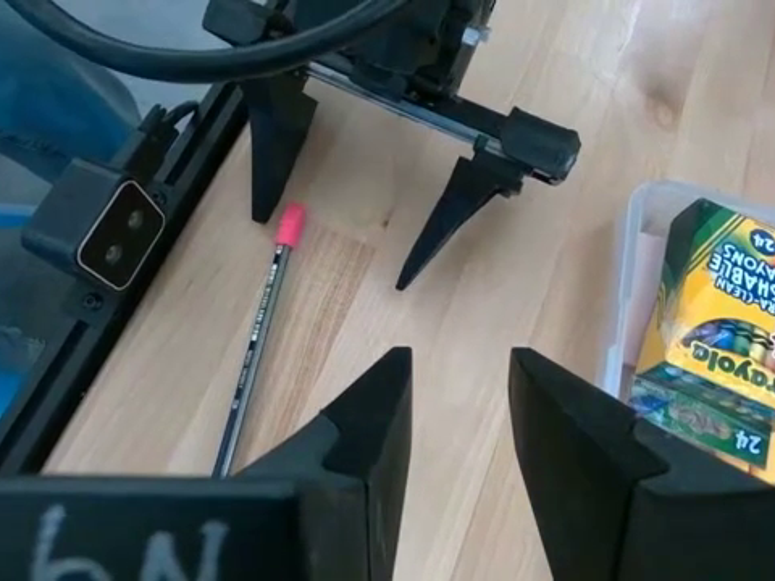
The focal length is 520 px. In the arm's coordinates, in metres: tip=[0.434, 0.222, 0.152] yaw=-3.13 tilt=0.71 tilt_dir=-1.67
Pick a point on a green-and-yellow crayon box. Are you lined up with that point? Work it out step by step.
Green-and-yellow crayon box: pixel (732, 336)
Where the gripper would land, going straight down: (399, 436)
Offset right in the picture ≈ 0.153 m
Offset up in the picture ≈ 0.043 m
Picture right, in the arm's axes = (cos(yaw), sin(yaw)) = (cos(-3.13), sin(-3.13)) = (-1.000, -0.012)
Picture up, in the arm's axes = (-sin(yaw), cos(yaw)) = (0.012, -1.000)
Move = offset right × picture right + offset up × picture up = 0.153 × (-1.000, -0.012) + 0.043 × (0.012, -1.000) = (-0.152, -0.045) m
Goal = tip + move = (0.434, 0.222) + (-0.152, -0.045) = (0.282, 0.177) m
Length of the move = √((-0.152)² + (-0.045)²) = 0.159 m
Lined up (within 0.02 m)? 0.159 ≥ 0.02, so no
